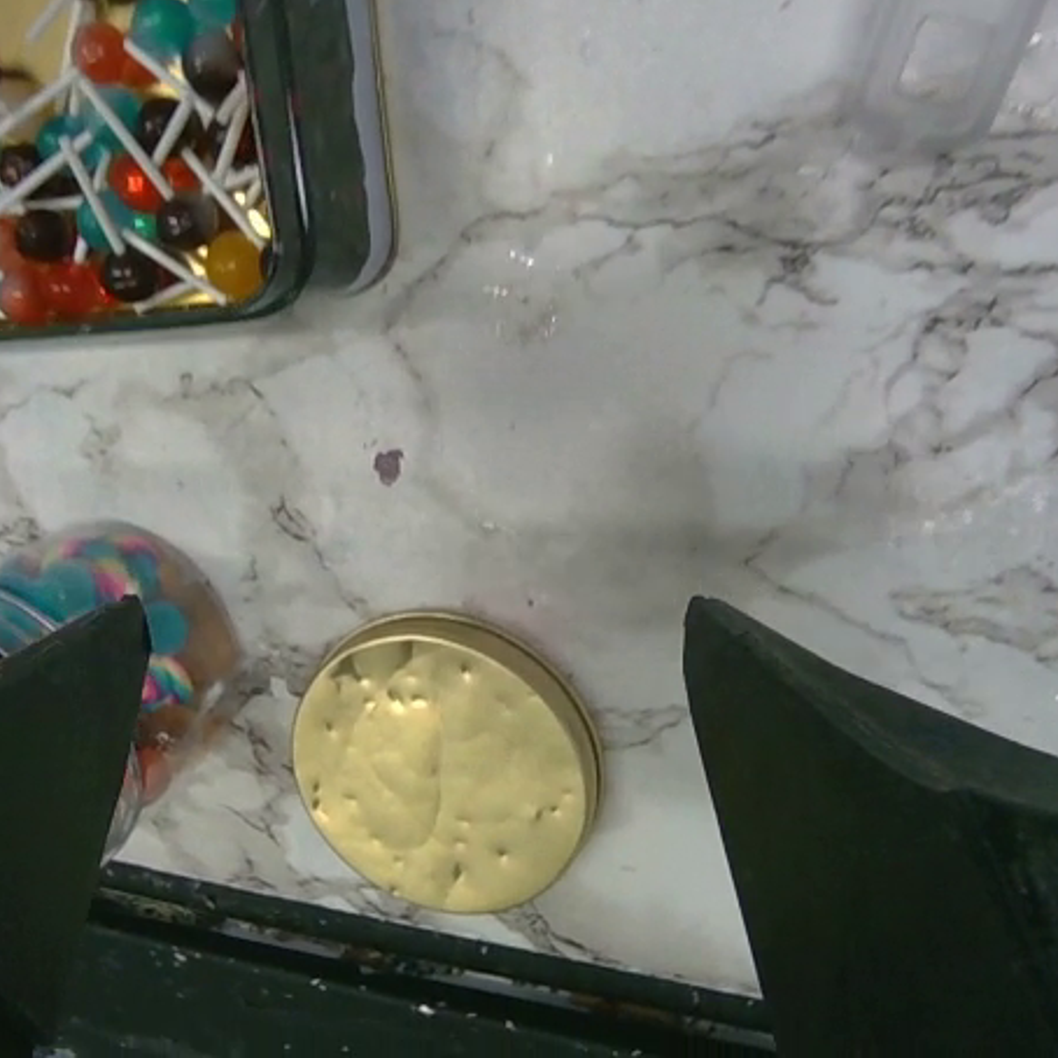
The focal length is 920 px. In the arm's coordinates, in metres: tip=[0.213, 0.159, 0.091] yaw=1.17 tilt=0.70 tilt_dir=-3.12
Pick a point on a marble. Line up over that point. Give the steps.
Marble: at (674, 245)
Spot straight below the gripper: (533, 510)
Error right in the image ≈ 0.031 m
Error up in the image ≈ 0.061 m
Image right, in the arm's axes = (cos(yaw), sin(yaw)) = (cos(1.17), sin(1.17)) = (0.390, 0.921)
Image up, in the arm's axes = (-sin(yaw), cos(yaw)) = (-0.921, 0.390)
Move = error right · image right + error up · image up = 0.031 · (0.390, 0.921) + 0.061 · (-0.921, 0.390) = (-0.044, 0.052) m
Target = tip + move = (0.213, 0.159) + (-0.044, 0.052) = (0.169, 0.211) m
Length of the move = √((-0.044)² + 0.052²) = 0.068 m
Lined up to begin with (within 0.02 m)? 0.068 ≥ 0.02, so no
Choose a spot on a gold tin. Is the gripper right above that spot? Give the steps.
Gold tin: at (320, 129)
Spot straight below the gripper: (533, 510)
Error right in the image ≈ -0.032 m
Error up in the image ≈ 0.083 m
Image right, in the arm's axes = (cos(yaw), sin(yaw)) = (cos(1.17), sin(1.17)) = (0.390, 0.921)
Image up, in the arm's axes = (-sin(yaw), cos(yaw)) = (-0.921, 0.390)
Move = error right · image right + error up · image up = -0.032 · (0.390, 0.921) + 0.083 · (-0.921, 0.390) = (-0.089, 0.003) m
Target = tip + move = (0.213, 0.159) + (-0.089, 0.003) = (0.124, 0.162) m
Length of the move = √((-0.089)² + 0.003²) = 0.089 m
Lined up (within 0.02 m)? 0.089 ≥ 0.02, so no
